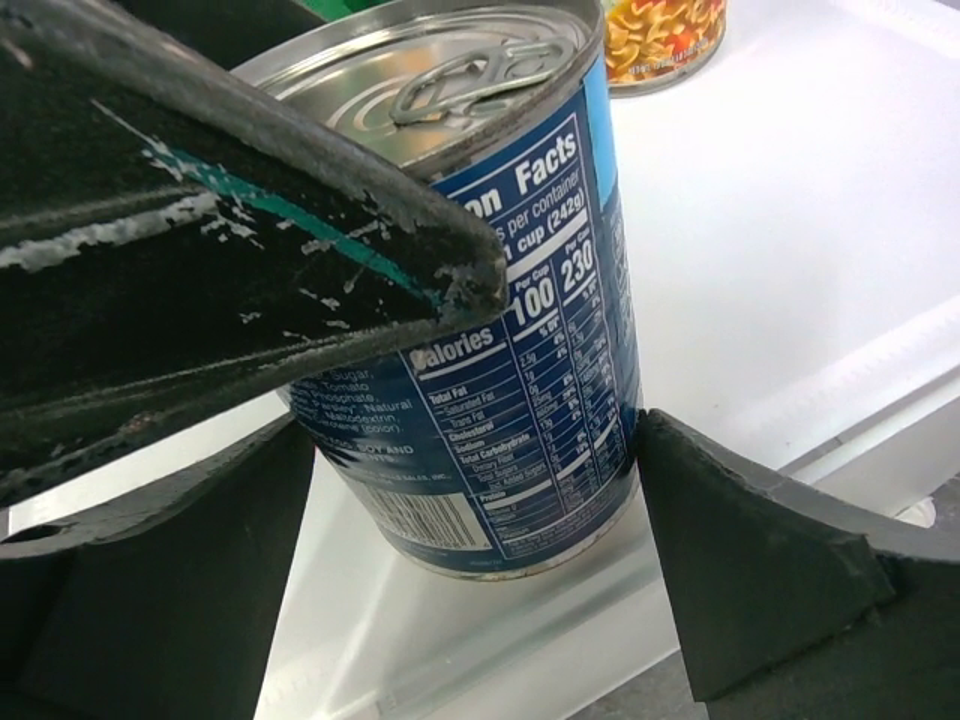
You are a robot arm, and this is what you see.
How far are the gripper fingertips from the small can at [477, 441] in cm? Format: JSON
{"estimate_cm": 4.8}
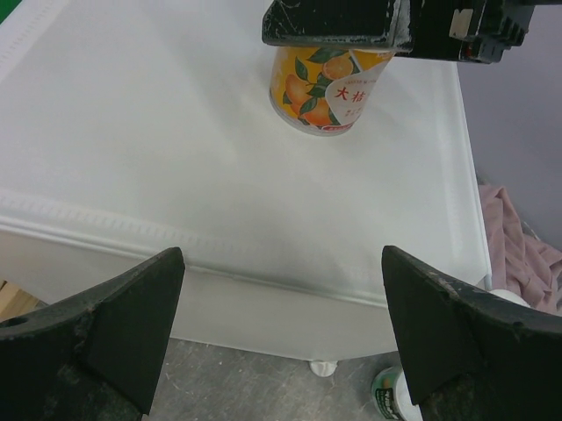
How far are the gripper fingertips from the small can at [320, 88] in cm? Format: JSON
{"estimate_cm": 10.0}
